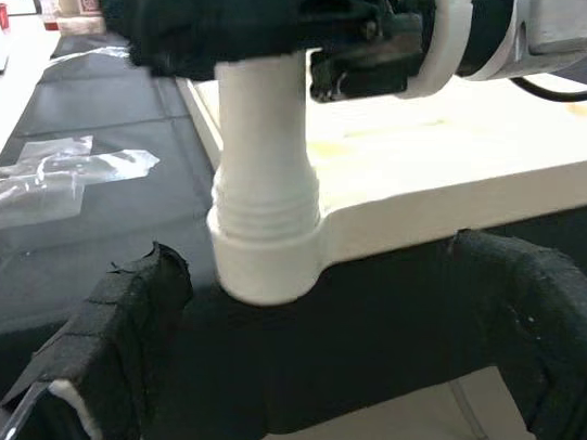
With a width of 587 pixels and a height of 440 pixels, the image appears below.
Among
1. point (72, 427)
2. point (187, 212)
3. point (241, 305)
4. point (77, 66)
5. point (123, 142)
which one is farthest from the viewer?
point (77, 66)

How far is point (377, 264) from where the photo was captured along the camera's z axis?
10.48 inches

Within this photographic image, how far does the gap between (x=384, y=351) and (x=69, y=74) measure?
591mm

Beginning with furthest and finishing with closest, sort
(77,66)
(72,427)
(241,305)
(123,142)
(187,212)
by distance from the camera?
(77,66) > (123,142) > (187,212) > (241,305) > (72,427)

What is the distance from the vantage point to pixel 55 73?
64.1cm

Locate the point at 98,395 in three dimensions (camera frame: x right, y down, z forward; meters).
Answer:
(-0.029, 0.026, 0.067)

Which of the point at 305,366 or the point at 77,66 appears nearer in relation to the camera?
the point at 305,366

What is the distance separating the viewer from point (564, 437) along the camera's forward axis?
0.067m

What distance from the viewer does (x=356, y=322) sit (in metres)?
0.276

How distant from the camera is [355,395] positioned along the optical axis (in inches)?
11.81

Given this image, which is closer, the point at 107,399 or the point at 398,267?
the point at 107,399

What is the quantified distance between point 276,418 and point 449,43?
9.59 inches

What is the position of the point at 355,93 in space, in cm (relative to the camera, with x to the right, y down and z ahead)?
(2.1, -4.3, 14.9)

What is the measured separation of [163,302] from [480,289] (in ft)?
0.216

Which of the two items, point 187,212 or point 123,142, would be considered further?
point 123,142

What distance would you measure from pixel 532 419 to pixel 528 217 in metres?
0.244

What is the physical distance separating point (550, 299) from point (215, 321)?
0.203 m

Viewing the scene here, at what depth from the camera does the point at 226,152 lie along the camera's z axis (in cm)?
18.5

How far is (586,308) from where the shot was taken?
66 millimetres

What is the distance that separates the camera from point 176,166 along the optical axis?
0.381 meters

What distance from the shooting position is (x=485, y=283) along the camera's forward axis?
0.299 feet

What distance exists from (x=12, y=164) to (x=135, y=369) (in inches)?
15.28

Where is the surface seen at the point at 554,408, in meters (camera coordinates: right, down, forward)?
(0.041, 0.029, 0.069)
